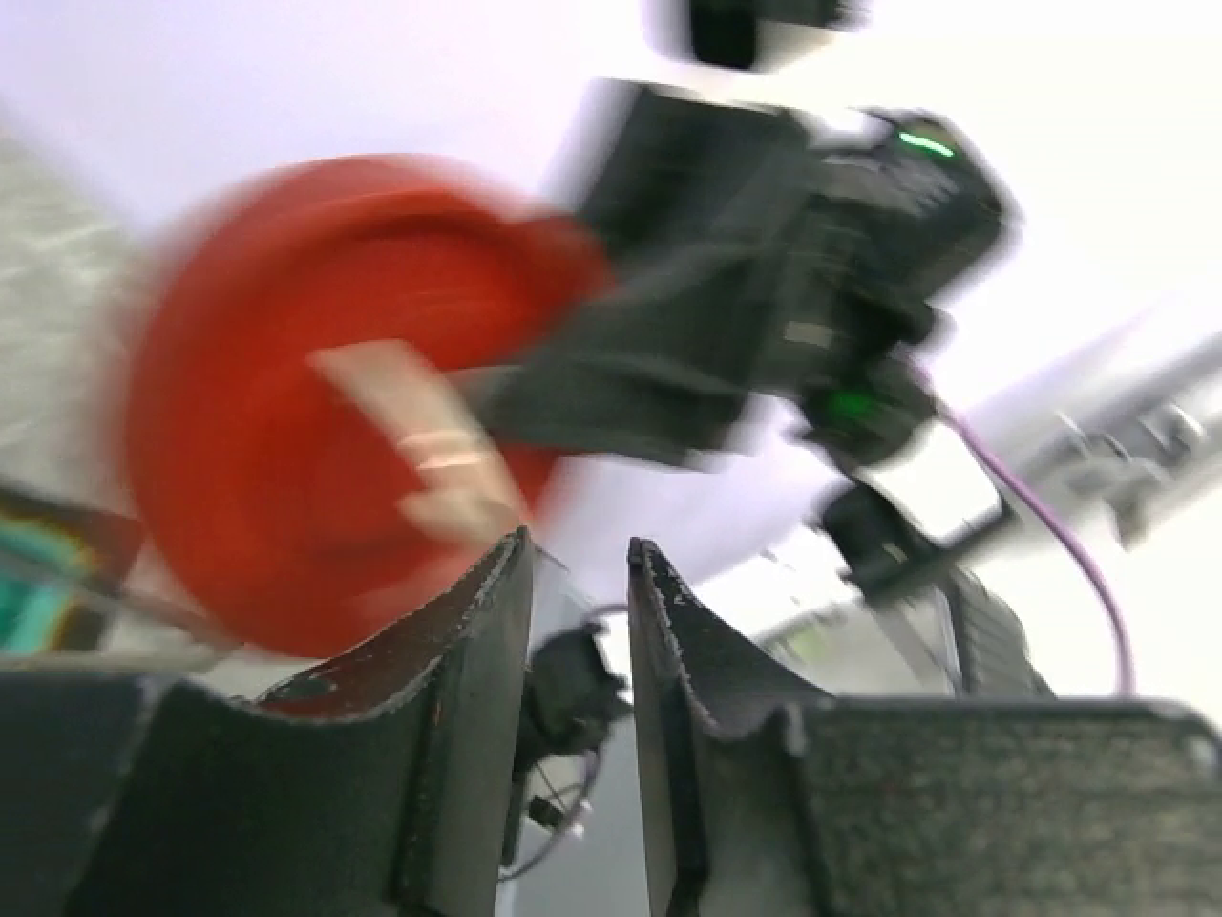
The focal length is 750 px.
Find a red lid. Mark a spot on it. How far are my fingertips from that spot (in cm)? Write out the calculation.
Where the fingertips would meet: at (578, 552), depth ≈ 14.9 cm
Red lid: at (270, 488), depth ≈ 15.1 cm
Ahead = object depth − fingertip depth = 15.1 − 14.9 = 0.2 cm
Right of the fingertips ≈ -6.2 cm
Down from the fingertips ≈ -1.3 cm
Straight-line distance = √(ahead² + right² + down²) = √(0.2² + (-6.2)² + (-1.3)²) = 6.3 cm
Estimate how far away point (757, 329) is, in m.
0.213
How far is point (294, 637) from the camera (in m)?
0.166
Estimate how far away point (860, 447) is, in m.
0.333
